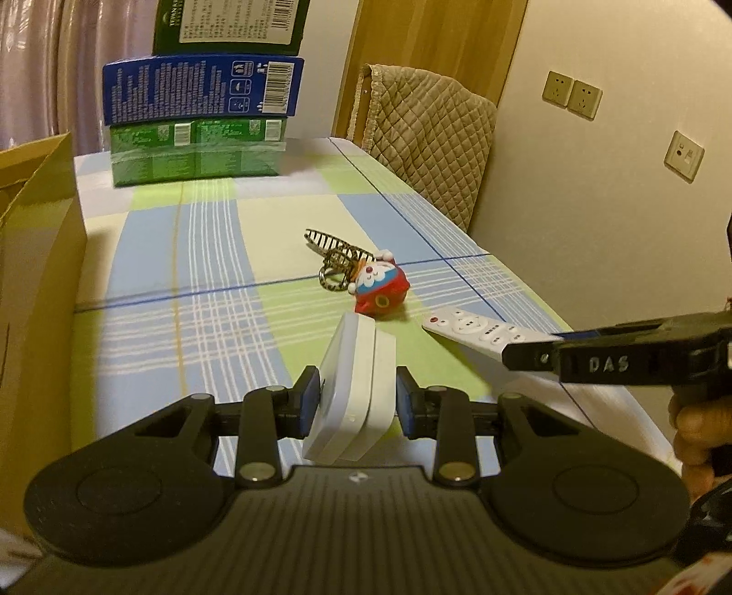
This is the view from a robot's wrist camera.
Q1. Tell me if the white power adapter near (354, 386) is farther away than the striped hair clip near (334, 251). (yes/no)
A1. no

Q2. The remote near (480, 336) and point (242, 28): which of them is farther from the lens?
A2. point (242, 28)

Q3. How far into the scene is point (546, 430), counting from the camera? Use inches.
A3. 3.0

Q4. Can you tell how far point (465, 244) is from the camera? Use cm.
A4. 44.6

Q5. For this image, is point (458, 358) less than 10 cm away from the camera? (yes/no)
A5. no

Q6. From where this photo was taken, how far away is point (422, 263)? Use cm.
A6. 38.7

